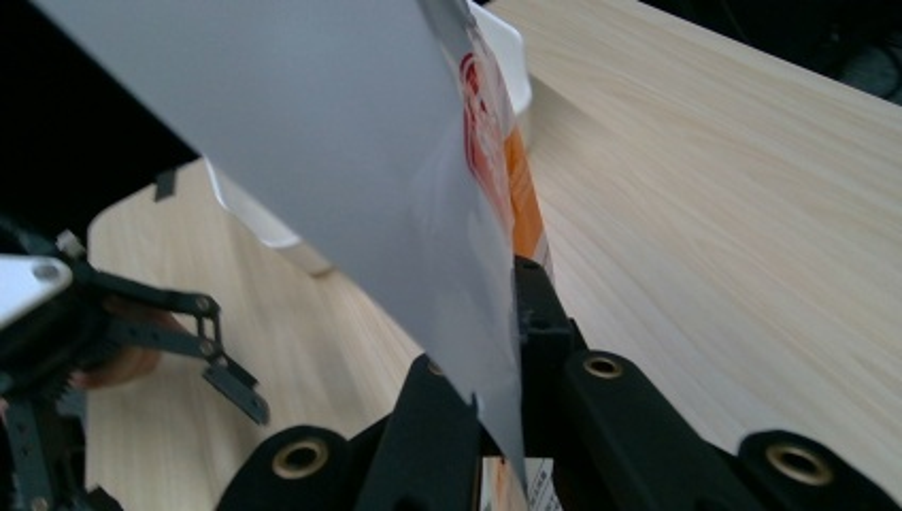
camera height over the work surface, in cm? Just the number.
26.5
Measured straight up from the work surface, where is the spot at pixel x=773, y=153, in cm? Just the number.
0.0
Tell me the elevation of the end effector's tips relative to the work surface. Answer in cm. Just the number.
17.2
